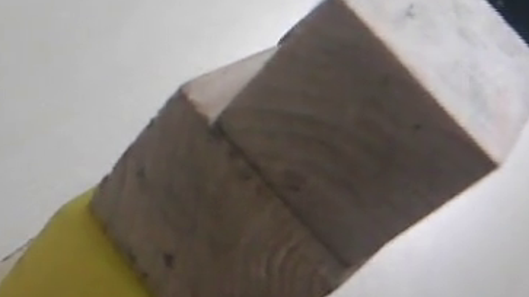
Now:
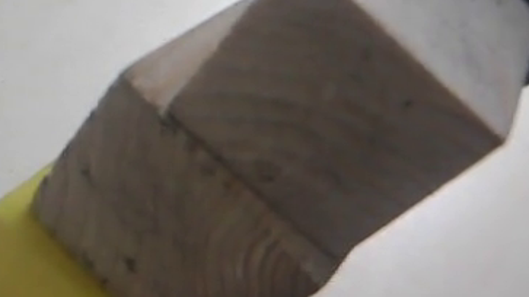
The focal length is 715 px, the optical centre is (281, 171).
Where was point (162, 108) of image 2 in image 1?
[211, 119]
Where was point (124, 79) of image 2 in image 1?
[182, 92]
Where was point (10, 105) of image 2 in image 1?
[52, 122]
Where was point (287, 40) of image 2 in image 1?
[321, 67]
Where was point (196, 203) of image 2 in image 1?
[235, 205]
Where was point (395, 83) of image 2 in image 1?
[411, 106]
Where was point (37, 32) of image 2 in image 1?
[78, 56]
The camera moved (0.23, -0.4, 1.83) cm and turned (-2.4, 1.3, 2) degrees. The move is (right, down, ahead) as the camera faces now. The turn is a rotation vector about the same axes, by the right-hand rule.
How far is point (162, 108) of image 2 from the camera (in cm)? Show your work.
Match in image 1: (211, 119)
Lens distortion: small
Corrected for the turn = (211, 119) rotated by (2.4, -1.3, -2) degrees = (192, 91)
Parallax in x = 192 - 162 = 30 px
Pixels from centre = 192 - 281 = -89 px
Depth = (focal length * move right - pixels from centre * move ahead) / parallax = (715 * 0.23 - (-89) * 1.83) / 30 = (164.45 - (-162.87)) / 30 = 327.32 / 30 = 10.9 cm
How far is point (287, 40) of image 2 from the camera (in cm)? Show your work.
Match in image 1: (321, 67)
Lens distortion: small
Corrected for the turn = (321, 67) rotated by (2.4, -1.3, -2) degrees = (301, 35)
Parallax in x = 301 - 287 = 14 px
Pixels from centre = 301 - 281 = 20 px
Depth = (focal length * move right - pixels from centre * move ahead) / parallax = (715 * 0.23 - 20 * 1.83) / 14 = (164.45 - 36.6) / 14 = 127.85 / 14 = 9.1 cm
